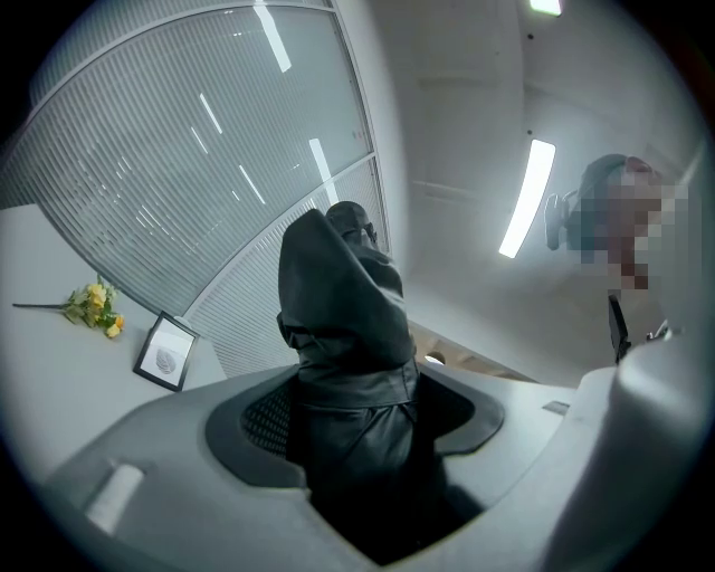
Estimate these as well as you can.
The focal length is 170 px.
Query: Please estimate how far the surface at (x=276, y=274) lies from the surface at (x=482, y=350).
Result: around 2.71 m
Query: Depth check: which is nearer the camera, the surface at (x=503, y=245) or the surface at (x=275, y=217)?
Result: the surface at (x=275, y=217)
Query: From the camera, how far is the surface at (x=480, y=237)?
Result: around 2.16 m
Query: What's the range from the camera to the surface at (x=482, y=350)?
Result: around 2.01 m
